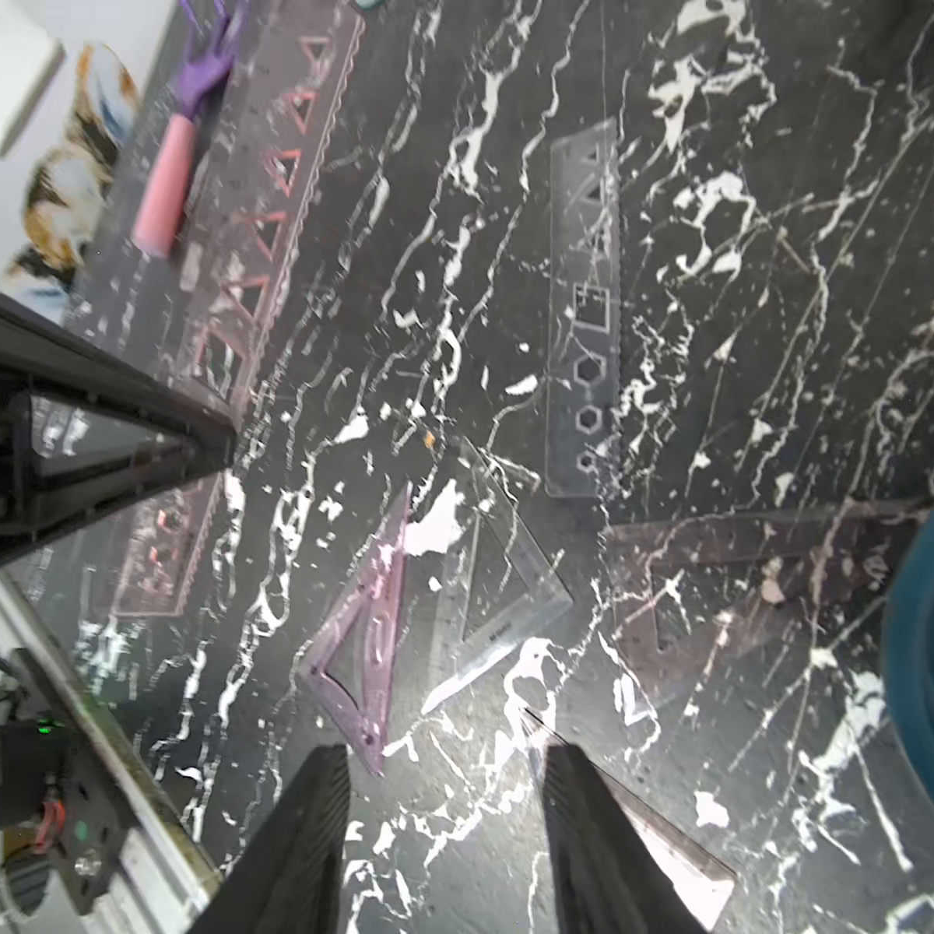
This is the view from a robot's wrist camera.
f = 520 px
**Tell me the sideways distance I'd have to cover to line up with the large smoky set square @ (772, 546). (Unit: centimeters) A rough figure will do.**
Right by 11 centimeters

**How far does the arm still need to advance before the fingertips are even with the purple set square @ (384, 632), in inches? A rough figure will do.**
Around 5 inches

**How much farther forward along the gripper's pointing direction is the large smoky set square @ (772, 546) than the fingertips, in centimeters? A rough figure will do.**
Around 9 centimeters

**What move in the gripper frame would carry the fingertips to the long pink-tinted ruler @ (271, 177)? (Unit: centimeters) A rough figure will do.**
Left by 13 centimeters / up by 10 centimeters / forward by 36 centimeters

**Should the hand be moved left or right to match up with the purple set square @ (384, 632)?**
Left

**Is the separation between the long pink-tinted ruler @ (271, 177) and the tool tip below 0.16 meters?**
No

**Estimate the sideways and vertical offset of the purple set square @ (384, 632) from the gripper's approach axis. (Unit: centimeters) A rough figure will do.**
Left by 3 centimeters / down by 10 centimeters

